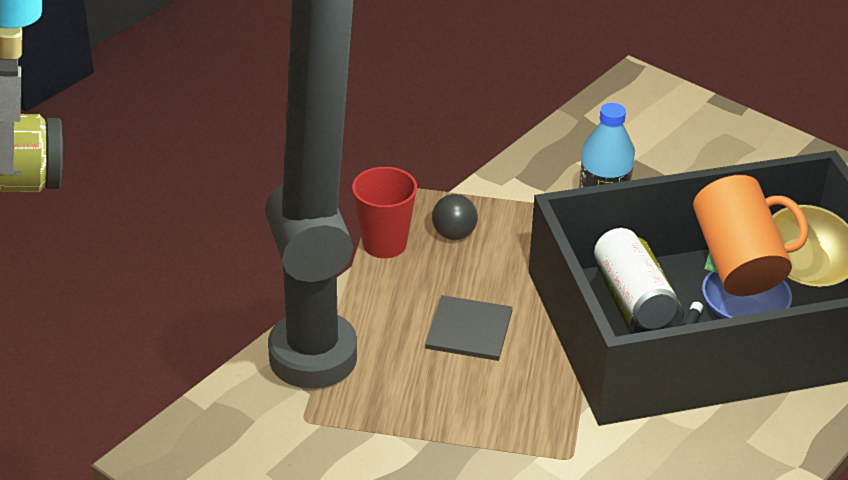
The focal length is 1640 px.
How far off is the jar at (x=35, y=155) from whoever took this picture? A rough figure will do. 1.5 meters
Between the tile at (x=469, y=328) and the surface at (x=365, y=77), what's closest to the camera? the tile at (x=469, y=328)
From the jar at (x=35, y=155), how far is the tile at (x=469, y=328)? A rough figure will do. 0.6 meters
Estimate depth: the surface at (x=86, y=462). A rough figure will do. 2.6 meters
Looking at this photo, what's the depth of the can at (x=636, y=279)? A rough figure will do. 1.8 meters
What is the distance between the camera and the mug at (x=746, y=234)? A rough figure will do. 1.8 meters
